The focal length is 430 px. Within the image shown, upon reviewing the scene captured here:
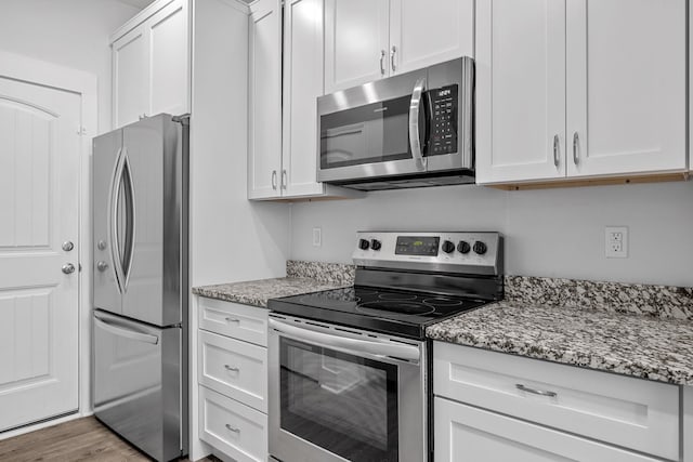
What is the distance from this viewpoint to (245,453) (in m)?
2.00

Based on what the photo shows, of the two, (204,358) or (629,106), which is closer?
(629,106)

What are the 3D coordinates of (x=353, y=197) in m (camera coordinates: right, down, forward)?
(0.04, -0.18, 2.29)

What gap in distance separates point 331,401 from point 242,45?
1960mm

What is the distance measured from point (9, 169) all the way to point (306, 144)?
69.2 inches

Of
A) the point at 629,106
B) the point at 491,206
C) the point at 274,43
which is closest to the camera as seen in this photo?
the point at 629,106

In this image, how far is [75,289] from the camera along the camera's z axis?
2.71m

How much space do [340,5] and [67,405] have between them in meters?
2.84

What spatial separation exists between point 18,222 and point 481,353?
8.68 ft

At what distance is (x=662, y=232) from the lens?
4.90 feet

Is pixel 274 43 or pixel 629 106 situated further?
pixel 274 43

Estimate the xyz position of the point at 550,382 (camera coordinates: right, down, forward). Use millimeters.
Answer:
(537, 399, 1122)

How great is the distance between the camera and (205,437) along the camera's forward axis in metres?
2.18

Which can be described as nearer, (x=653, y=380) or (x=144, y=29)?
(x=653, y=380)

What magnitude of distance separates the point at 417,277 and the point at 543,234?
1.90 feet

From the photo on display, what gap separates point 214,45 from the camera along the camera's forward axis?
230 centimetres

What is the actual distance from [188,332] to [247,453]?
657 mm

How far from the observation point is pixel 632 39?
4.21 ft

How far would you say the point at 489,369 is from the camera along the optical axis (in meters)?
1.23

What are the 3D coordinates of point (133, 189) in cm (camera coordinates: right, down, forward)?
(-115, -22, 231)

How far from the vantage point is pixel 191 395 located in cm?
219

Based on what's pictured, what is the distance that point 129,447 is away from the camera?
2.32 metres

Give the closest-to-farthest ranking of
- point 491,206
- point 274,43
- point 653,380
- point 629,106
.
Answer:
point 653,380 < point 629,106 < point 491,206 < point 274,43
